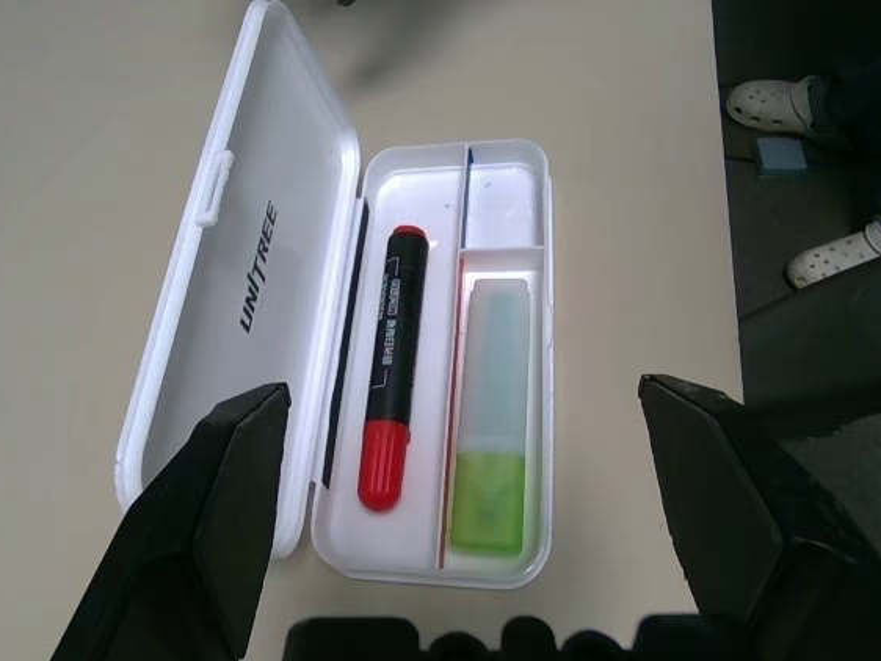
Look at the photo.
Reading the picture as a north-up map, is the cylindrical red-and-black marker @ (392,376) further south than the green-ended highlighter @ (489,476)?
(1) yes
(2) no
2
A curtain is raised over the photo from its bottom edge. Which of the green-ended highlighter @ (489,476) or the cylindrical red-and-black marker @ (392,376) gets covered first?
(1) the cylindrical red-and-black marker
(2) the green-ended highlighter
2
